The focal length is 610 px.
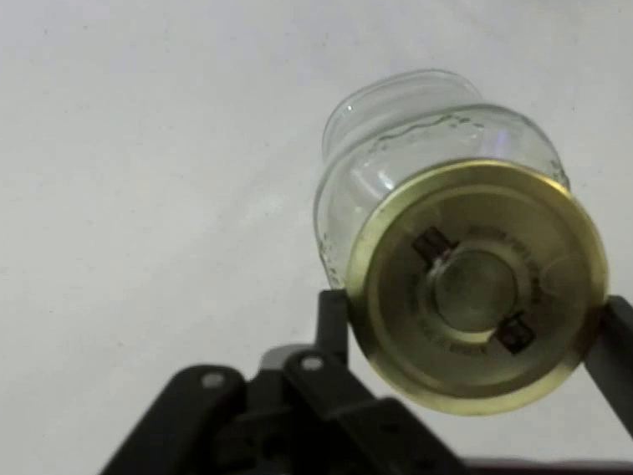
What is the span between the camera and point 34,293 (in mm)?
357

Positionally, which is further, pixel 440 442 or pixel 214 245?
pixel 214 245

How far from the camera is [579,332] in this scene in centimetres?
14.9

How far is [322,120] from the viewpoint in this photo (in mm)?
312

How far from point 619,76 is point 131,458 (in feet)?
0.960

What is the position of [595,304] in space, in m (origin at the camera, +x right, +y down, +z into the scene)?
(0.069, 0.017, 0.147)

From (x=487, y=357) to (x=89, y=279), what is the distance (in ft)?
0.859

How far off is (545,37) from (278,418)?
0.823 ft

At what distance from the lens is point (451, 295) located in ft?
0.487

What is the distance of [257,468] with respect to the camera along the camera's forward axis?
114 millimetres

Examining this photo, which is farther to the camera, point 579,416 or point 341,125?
point 579,416

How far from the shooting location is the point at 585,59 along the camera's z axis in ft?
0.967

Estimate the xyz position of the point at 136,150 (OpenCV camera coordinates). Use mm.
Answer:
(-91, -44, 323)

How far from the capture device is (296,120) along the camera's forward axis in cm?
31.3

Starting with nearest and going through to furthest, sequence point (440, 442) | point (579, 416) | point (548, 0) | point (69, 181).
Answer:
1. point (440, 442)
2. point (548, 0)
3. point (69, 181)
4. point (579, 416)

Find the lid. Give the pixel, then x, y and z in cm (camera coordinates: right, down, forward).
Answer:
(476, 286), at (3.9, 1.2, 14.7)

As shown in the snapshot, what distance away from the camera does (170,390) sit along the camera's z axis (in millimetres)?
112

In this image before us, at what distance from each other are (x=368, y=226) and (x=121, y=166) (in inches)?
8.48
